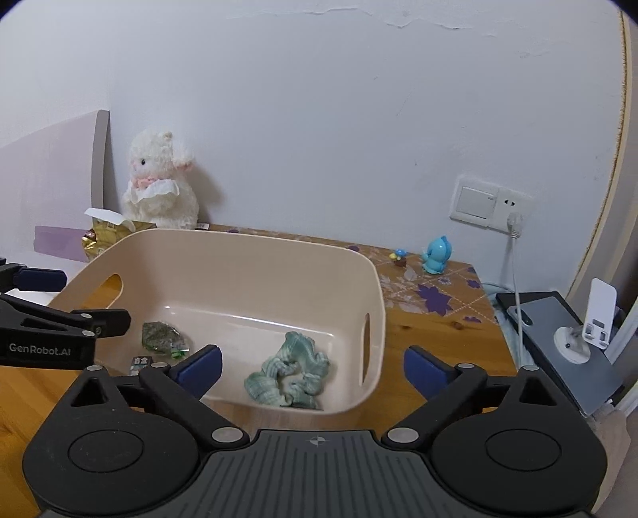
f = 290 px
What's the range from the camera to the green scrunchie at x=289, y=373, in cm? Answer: Estimated at 28.2 centimeters.
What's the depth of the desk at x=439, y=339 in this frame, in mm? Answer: Approximately 368 millimeters.
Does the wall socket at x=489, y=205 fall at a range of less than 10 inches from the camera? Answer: No
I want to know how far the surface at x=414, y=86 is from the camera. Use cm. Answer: Roughly 40.4 centimeters.
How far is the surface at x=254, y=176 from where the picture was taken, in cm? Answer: Depth: 54.3 centimeters.
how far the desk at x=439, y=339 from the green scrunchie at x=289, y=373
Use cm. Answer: They're about 20.8 centimeters apart.
